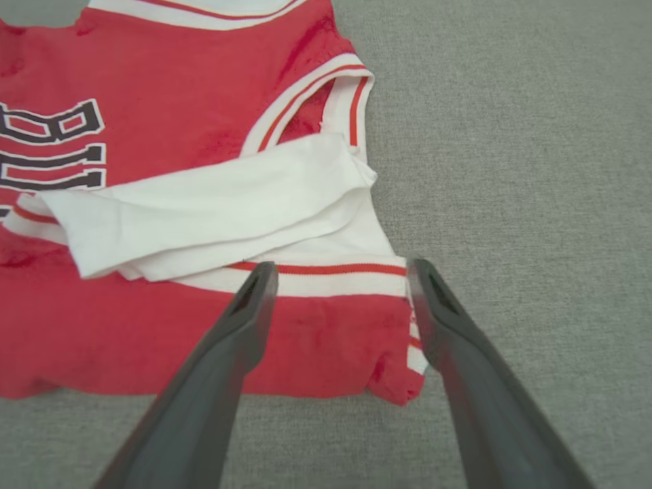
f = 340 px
(1) From this vantage point, how far off is point column 37, row 331 (centimetres)? No need to be exact. Just the number.
Solution: 13
(2) Point column 445, row 311 or point column 553, row 208, farther from camera?
Solution: point column 553, row 208
(3) Camera-to-point column 360, row 280 range (centimetres)? No need to be exact. Just the number.
Solution: 13
(4) Please give distance of point column 360, row 280 from point column 445, row 311. Answer in centimetres. No need to be exact. Just the number.
Solution: 5
(5) Point column 478, row 161 is how far from the camera (centimetres)? No need to be exact. Just the number.
Solution: 17
